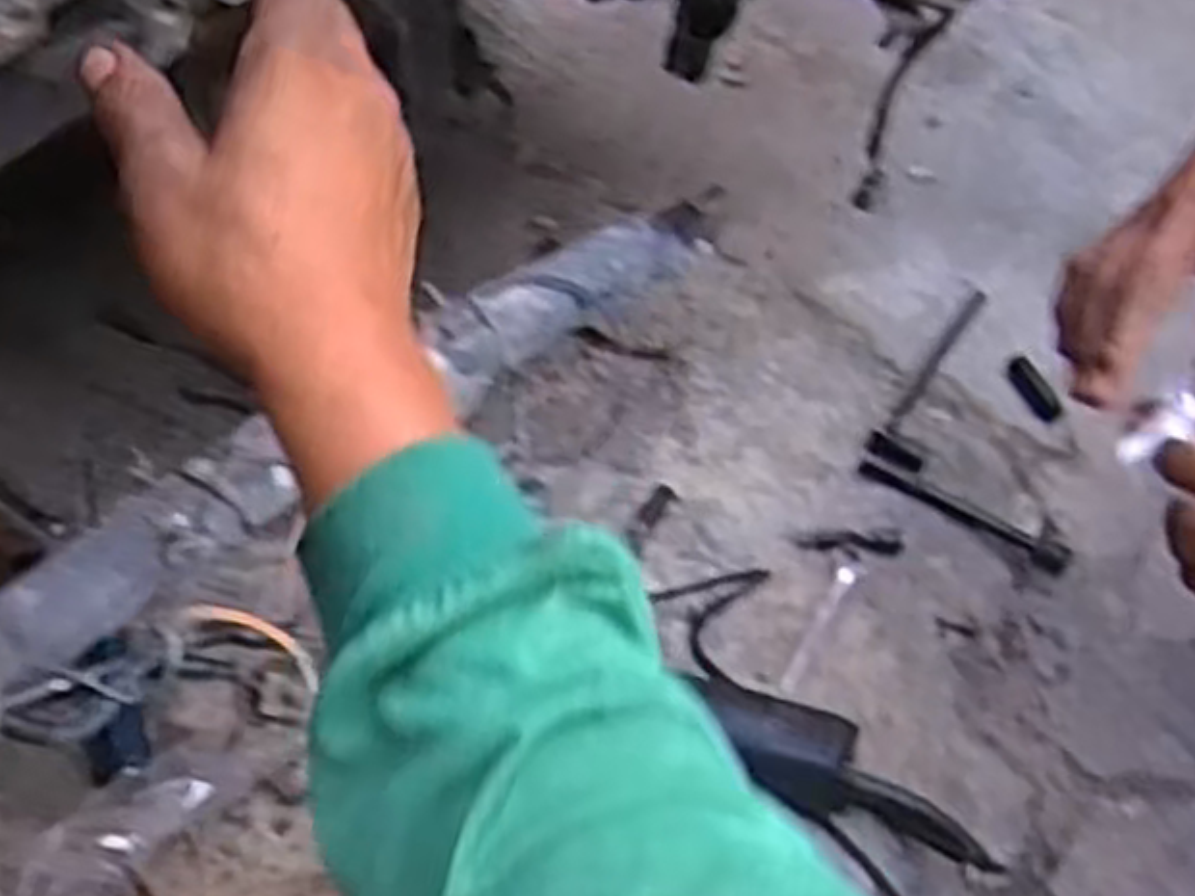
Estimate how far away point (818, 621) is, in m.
1.02
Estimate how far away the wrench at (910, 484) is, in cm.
112.4
